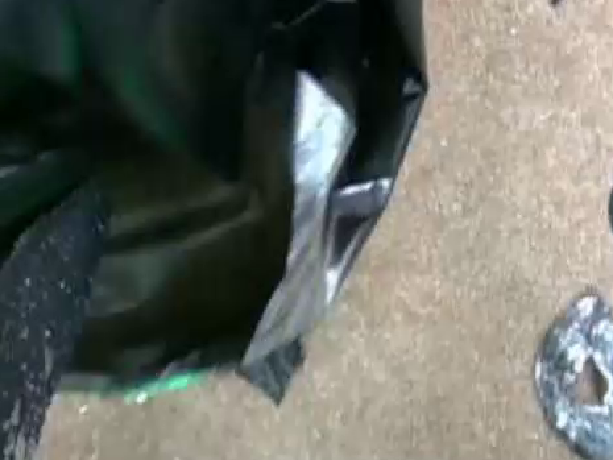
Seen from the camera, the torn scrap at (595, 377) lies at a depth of 35 cm.
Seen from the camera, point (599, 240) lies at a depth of 35 cm.
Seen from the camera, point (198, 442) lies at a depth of 40 cm.
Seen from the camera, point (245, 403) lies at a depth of 39 cm.
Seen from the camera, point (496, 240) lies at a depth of 37 cm.
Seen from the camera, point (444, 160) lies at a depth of 38 cm.
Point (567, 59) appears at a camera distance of 37 cm.
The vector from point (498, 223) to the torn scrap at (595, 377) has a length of 8 cm.
